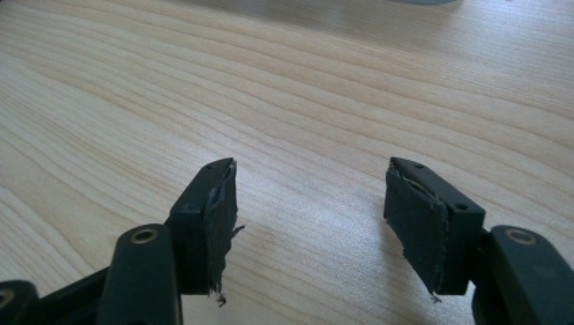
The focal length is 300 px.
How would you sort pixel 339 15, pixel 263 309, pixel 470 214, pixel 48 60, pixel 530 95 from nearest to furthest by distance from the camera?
1. pixel 470 214
2. pixel 263 309
3. pixel 530 95
4. pixel 339 15
5. pixel 48 60

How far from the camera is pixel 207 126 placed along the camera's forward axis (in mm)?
149

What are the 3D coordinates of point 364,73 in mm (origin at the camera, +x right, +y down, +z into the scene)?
(40, -45, 149)

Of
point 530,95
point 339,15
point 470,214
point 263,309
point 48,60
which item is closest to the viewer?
point 470,214

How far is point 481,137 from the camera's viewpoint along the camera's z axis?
0.123 metres

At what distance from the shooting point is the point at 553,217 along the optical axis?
10.4 centimetres

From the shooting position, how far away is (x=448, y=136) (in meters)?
0.126

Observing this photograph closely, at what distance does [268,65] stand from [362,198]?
0.091 metres

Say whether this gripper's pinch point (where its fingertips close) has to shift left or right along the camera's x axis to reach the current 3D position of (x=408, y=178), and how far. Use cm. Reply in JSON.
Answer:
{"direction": "right", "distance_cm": 2.6}

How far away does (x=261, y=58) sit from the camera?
167 mm

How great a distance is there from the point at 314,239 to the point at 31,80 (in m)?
0.212

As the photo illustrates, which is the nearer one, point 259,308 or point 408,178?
point 408,178

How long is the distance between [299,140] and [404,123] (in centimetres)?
4.7

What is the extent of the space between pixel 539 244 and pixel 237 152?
0.111 m

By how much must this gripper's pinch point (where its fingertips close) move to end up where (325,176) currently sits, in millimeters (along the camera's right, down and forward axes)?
(8, 0, 13)

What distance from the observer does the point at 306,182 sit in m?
0.126

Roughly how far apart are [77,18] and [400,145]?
248 millimetres

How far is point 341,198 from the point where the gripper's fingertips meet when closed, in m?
0.018

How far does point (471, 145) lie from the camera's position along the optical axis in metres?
0.122

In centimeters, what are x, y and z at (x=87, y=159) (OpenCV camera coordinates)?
(-10.3, -0.2, 15.2)

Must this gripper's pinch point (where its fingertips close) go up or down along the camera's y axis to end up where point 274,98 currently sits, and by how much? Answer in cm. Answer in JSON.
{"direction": "up", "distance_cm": 3.9}

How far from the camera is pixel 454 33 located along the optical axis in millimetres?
153

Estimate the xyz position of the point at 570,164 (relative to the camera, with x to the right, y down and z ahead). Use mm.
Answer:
(109, 1, 112)

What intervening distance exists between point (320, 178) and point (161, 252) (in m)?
0.078

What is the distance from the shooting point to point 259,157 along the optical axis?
0.445 ft

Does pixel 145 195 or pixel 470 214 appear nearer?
pixel 470 214

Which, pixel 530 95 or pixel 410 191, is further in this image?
pixel 530 95
